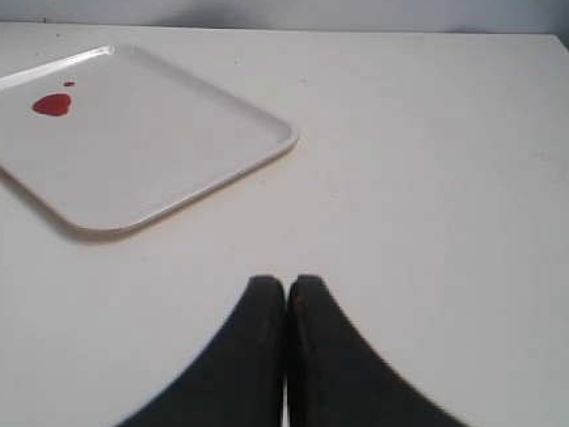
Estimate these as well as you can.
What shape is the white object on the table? It is a rectangle with rounded corners.
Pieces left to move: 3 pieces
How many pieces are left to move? There are 3 pieces left to move.
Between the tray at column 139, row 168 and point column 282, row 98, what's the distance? I'd say 170 mm.
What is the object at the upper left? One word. Tray
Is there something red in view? Yes, there is.
